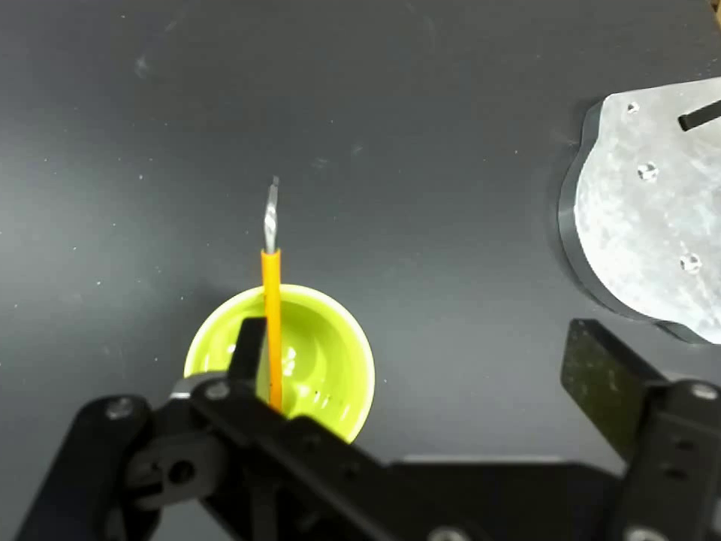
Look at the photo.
<question>How far back from the lens is the black table seen at (59,188) in inches? Answer in a sentence.</question>
<answer>The z-distance from the camera to the black table seen at (59,188) is 12.6 inches.</answer>
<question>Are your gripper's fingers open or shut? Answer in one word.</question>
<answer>Open</answer>
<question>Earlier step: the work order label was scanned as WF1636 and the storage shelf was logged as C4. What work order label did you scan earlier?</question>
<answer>The work order label I scanned was WF1636.</answer>
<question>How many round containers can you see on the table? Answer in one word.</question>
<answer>One</answer>
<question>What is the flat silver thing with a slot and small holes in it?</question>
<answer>It is a thick metal plate with a curved edge.</answer>
<question>Tell me if the spot at (283,65) is farther away than the spot at (554,50).</question>
<answer>no</answer>
<question>How far away from the viewer does the yellow-green mug seen at (329,361) sit in inches? Answer in a sentence.</question>
<answer>The depth of the yellow-green mug seen at (329,361) is 12.8 inches.</answer>
<question>Find the distance between the flat silver metal plate seen at (683,202) and the camera. Measure in inches. Answer in a sentence.</question>
<answer>The flat silver metal plate seen at (683,202) is at a depth of 16.1 inches.</answer>
